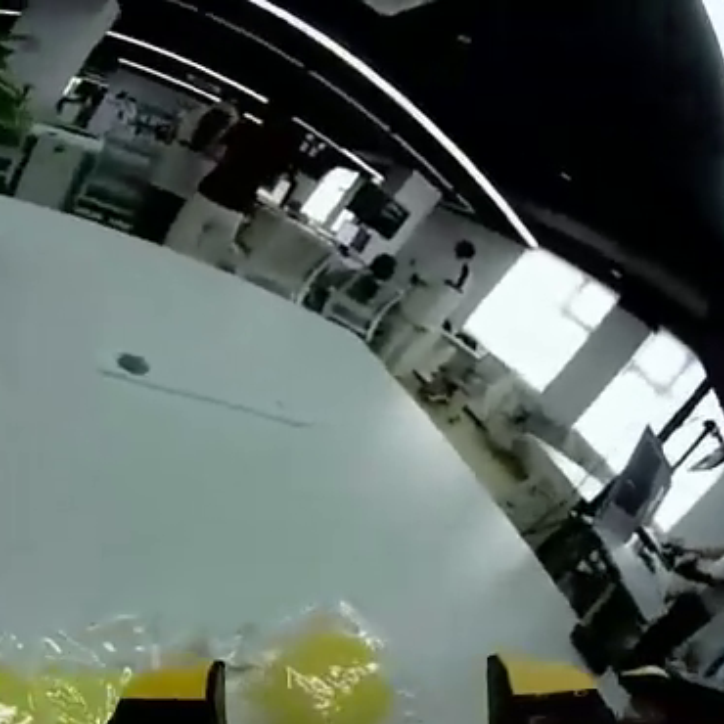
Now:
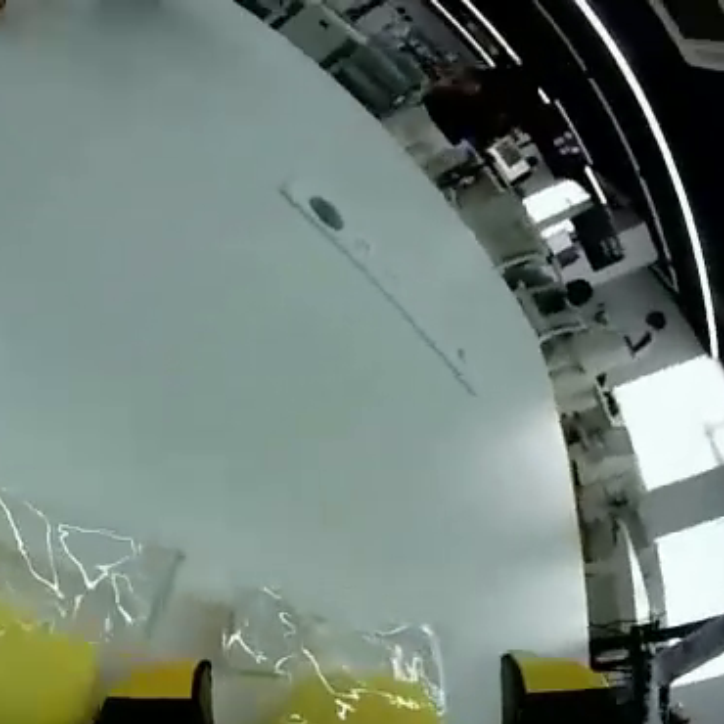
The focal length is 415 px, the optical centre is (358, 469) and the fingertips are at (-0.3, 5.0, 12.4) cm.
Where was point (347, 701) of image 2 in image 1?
[312, 674]
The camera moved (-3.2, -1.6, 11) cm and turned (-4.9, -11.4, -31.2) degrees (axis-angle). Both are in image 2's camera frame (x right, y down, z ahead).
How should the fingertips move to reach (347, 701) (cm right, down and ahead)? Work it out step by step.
Same point in image 1: (312, 674)
Lens distortion: too large to triangulate
Estimated depth ≈ 13.7 cm
Right of the camera ≈ -0.4 cm
Down from the camera ≈ 8.6 cm
From the fingertips = (right, down, depth) - fingertips = (-0.4, 8.6, 13.7) - (-0.3, 5.0, 12.4) = (-0.1, 3.6, 1.3) cm
Between the fingers? no
